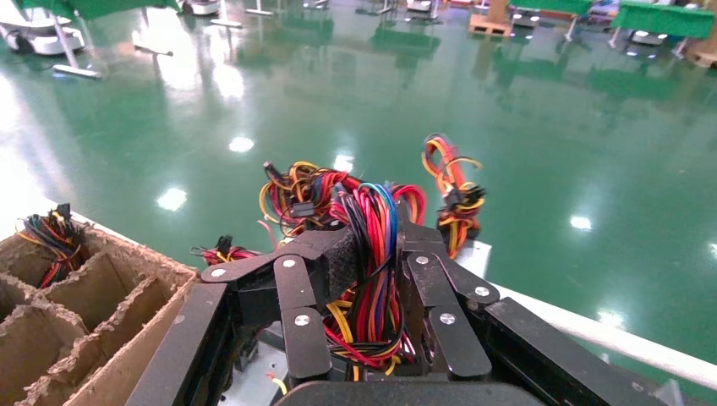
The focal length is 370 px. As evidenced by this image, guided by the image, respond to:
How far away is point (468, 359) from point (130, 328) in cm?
44.9

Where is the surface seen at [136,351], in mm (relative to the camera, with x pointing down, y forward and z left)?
(142, 359, 220)

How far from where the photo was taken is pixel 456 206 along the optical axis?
344 millimetres

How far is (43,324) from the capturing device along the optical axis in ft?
1.42

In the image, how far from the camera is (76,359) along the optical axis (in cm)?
36.0

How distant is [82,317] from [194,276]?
17.1 centimetres

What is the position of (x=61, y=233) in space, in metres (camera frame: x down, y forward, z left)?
(0.034, 0.459, 0.377)

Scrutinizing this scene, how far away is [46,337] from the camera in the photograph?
437 millimetres

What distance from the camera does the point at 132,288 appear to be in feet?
1.58

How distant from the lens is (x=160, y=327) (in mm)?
379

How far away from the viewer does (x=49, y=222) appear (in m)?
0.46

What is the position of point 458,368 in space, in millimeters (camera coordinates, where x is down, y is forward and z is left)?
(33, 75, -20)

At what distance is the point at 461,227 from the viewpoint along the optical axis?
1.158ft

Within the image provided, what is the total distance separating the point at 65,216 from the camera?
46.9 centimetres
